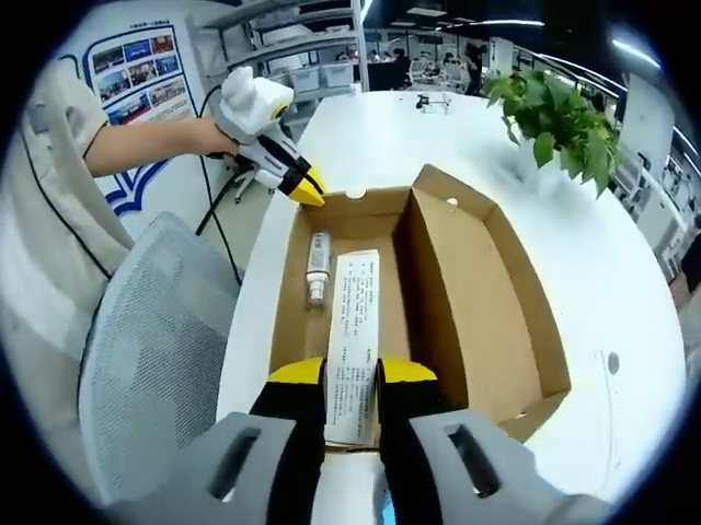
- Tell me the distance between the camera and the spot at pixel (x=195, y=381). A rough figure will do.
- 24 centimetres
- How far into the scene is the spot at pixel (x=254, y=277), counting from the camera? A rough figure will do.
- 34 centimetres
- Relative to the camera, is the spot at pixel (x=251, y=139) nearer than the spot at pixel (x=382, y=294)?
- yep
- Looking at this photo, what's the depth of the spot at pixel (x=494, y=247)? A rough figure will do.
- 30 centimetres
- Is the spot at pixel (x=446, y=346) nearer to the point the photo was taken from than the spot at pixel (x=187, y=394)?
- yep
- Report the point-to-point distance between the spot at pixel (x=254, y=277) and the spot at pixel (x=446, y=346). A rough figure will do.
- 29 centimetres
